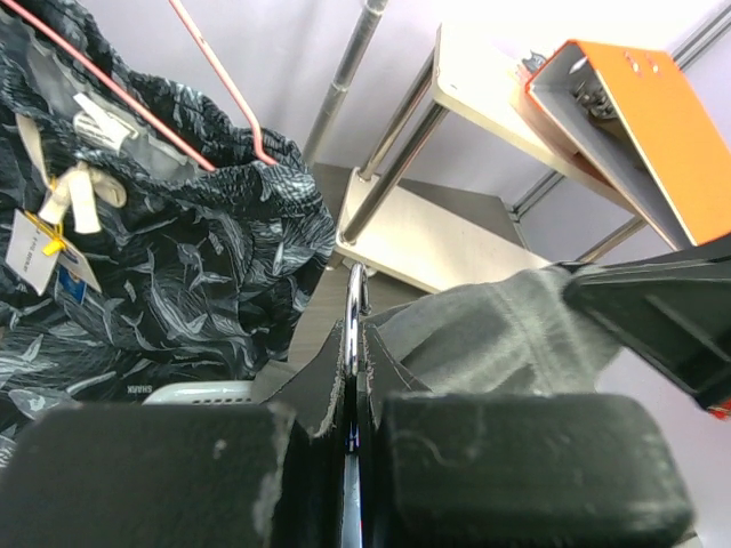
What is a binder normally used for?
It is used for holding and organising loose papers.
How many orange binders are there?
There is one orange binder.
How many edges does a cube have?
Twelve edges
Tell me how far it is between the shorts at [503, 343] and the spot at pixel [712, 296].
About 9.4cm
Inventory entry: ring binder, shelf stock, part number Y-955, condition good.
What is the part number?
Y-955
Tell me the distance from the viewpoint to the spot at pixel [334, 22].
About 65.0cm
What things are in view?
There is a dark patterned garment with tags, a pink hanger, a grey cloth, an orange binder, a shelf with metal posts and a black gripper.
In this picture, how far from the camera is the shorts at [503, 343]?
About 21.5cm
